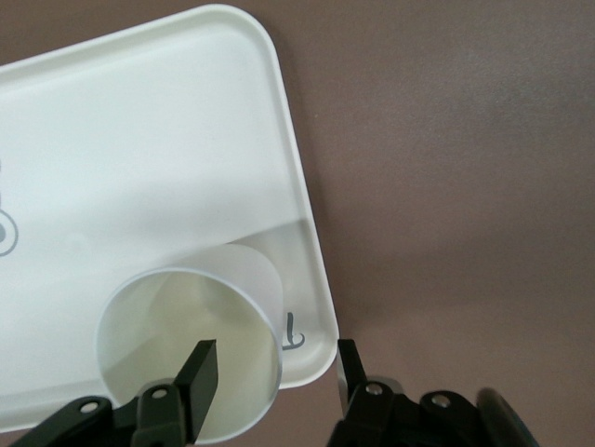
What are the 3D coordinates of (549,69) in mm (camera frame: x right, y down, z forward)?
(133, -83, 189)

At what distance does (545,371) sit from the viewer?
0.714 ft

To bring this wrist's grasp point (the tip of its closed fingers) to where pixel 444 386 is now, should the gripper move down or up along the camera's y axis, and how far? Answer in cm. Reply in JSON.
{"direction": "down", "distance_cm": 4.2}

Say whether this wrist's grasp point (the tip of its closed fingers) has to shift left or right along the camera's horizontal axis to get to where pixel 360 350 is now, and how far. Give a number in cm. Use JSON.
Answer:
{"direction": "right", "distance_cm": 4.9}

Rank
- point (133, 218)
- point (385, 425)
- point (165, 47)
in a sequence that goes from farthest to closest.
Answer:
1. point (133, 218)
2. point (165, 47)
3. point (385, 425)

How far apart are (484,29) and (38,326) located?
12.97 inches

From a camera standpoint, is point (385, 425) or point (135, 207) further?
point (135, 207)

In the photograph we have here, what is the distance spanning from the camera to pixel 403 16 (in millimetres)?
191

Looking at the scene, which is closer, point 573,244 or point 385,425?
point 385,425

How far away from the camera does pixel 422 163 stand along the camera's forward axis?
0.203m

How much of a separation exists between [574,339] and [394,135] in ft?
0.533

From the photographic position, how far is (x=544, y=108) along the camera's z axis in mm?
193

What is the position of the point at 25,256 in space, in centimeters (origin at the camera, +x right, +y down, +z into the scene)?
(-18.0, 2.1, 23.4)

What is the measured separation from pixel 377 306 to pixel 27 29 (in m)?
0.264

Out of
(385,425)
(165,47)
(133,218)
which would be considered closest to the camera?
(385,425)

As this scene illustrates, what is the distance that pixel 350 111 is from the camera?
0.202 meters

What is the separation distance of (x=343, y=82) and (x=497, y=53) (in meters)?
0.083

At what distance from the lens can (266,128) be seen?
204mm

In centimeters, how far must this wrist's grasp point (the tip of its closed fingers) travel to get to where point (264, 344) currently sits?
3.4

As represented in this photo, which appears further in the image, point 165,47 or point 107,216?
point 107,216

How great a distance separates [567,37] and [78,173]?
0.938ft

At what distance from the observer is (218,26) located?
0.195 meters

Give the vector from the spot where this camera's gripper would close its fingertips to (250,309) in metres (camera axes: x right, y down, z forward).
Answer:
(-0.019, -0.008, 0.057)

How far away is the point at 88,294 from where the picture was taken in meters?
0.234

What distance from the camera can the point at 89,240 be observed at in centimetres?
22.7

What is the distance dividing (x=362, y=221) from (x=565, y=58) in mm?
136

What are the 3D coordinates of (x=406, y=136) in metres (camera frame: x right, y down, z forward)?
(0.060, -0.050, 0.201)
